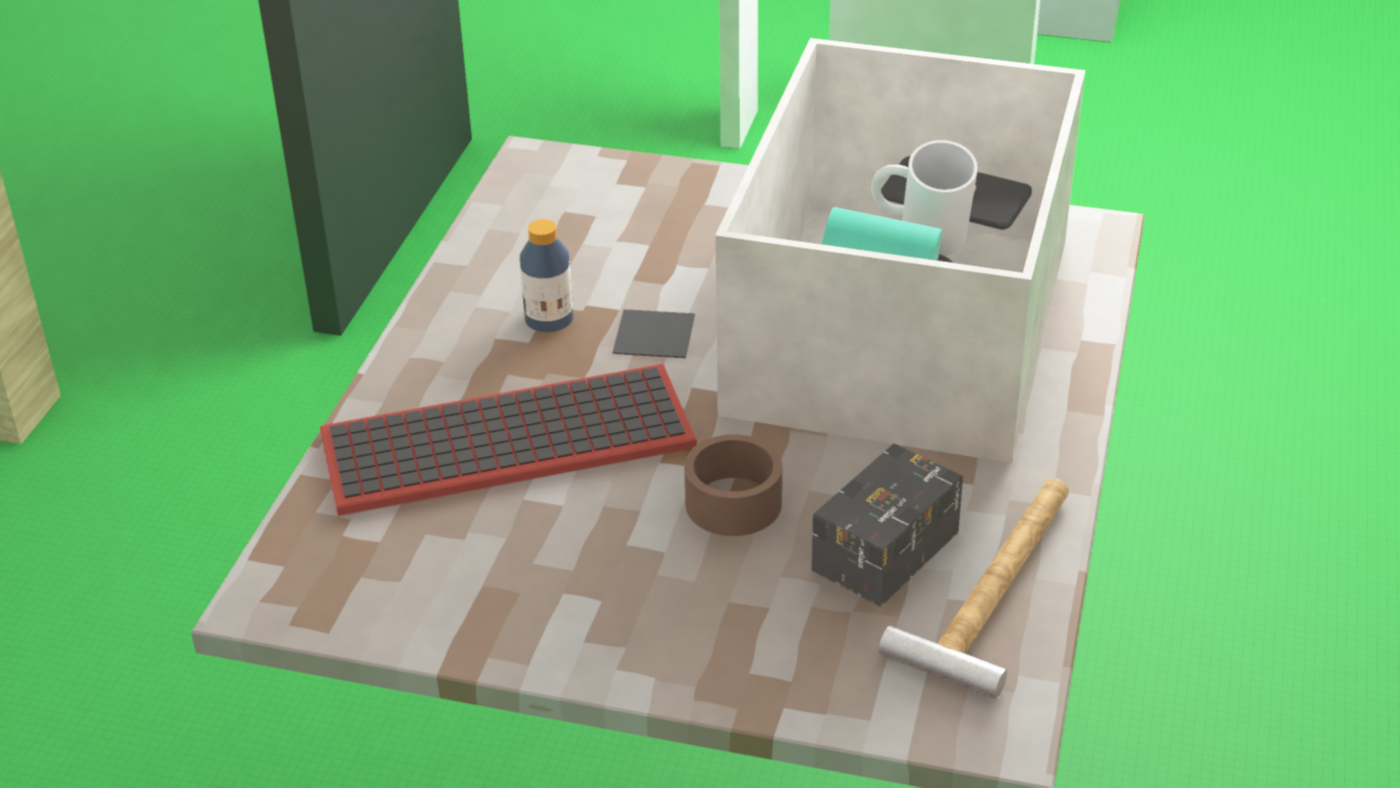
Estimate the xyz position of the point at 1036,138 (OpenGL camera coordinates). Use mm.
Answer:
(368, 279, -2218)

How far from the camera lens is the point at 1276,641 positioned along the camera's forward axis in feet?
8.86

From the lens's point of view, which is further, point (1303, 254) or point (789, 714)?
point (1303, 254)

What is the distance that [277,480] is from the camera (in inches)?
117.83

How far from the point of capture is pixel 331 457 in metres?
2.00

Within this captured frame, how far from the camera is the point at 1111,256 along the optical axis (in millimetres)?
2275

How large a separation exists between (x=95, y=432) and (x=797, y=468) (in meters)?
1.49

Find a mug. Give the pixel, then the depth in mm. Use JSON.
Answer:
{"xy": [935, 190], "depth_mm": 2066}

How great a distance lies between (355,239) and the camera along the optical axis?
3.27 m

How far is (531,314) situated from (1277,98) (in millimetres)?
2130

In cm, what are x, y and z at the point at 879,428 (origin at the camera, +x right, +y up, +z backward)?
(17.8, -3.4, -201.6)

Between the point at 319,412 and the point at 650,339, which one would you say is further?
the point at 319,412

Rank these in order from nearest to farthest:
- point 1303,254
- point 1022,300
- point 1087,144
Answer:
point 1022,300
point 1303,254
point 1087,144

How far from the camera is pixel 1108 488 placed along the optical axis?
294.9 cm

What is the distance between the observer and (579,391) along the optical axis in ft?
6.80

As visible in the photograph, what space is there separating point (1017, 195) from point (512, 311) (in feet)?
1.83

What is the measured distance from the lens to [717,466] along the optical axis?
77.66 inches

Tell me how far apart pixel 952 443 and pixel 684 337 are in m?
0.33
